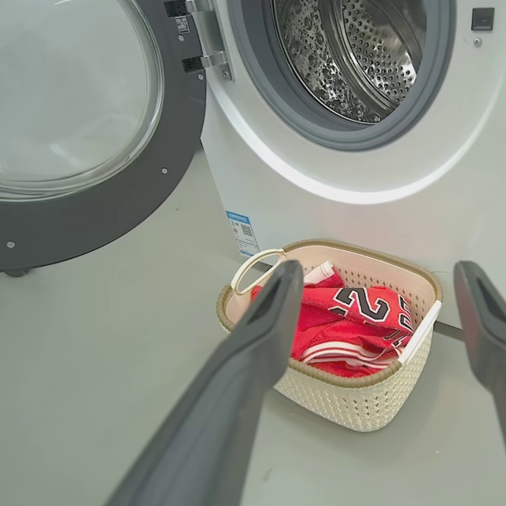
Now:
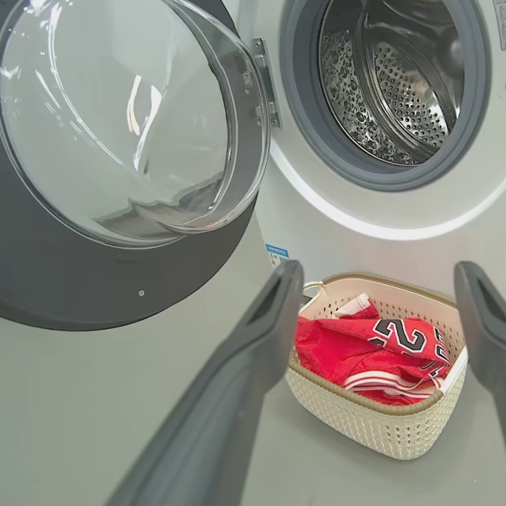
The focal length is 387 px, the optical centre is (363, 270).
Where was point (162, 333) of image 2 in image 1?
[120, 306]
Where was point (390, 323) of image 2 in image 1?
[352, 291]
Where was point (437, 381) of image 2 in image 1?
[400, 350]
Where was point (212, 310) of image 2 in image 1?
[173, 282]
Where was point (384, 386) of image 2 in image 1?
[345, 357]
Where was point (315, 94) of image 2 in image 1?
[271, 44]
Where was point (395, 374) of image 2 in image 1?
[356, 345]
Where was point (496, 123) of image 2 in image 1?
[461, 70]
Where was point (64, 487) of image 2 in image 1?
[9, 467]
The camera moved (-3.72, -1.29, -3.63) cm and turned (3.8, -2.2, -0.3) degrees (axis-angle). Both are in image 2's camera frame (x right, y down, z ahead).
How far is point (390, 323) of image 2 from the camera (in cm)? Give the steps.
In image 1: (352, 291)
Lens distortion: small
Corrected for the turn = (352, 291) rotated by (-3.8, 2.2, 0.3) degrees = (367, 317)
Shift in x = 367 − 390 = -23 px
Pixels from centre = 367 − 363 = 4 px
Depth = (focal length × move right − pixels from centre × move ahead) ÷ shift = (387 × (-3.72) − 4 × (-3.63)) ÷ (-23) = (-1439.64 − (-14.52)) ÷ (-23) = -1425.12 ÷ (-23) = 62.0 cm
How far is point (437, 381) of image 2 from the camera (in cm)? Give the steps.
In image 1: (400, 350)
Lens distortion: small
Corrected for the turn = (400, 350) rotated by (-3.8, 2.2, 0.3) degrees = (415, 378)
Shift in x = 415 − 437 = -22 px
Pixels from centre = 415 − 363 = 52 px
Depth = (focal length × move right − pixels from centre × move ahead) ÷ shift = (387 × (-3.72) − 52 × (-3.63)) ÷ (-22) = (-1439.64 − (-188.76)) ÷ (-22) = -1250.88 ÷ (-22) = 56.9 cm
